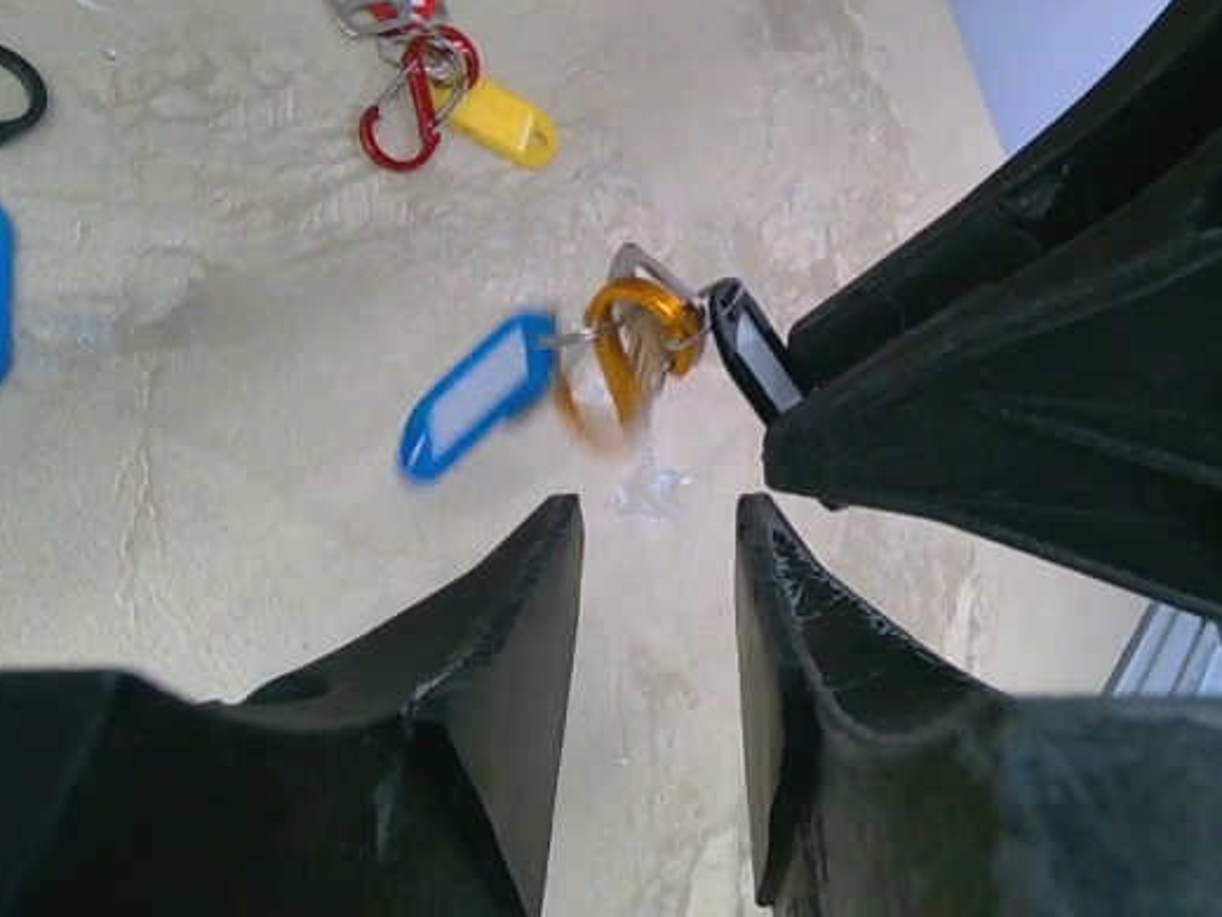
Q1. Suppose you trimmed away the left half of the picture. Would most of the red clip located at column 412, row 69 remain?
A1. no

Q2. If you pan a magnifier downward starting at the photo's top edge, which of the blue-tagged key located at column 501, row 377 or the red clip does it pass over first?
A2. the red clip

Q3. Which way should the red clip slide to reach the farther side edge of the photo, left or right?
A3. right

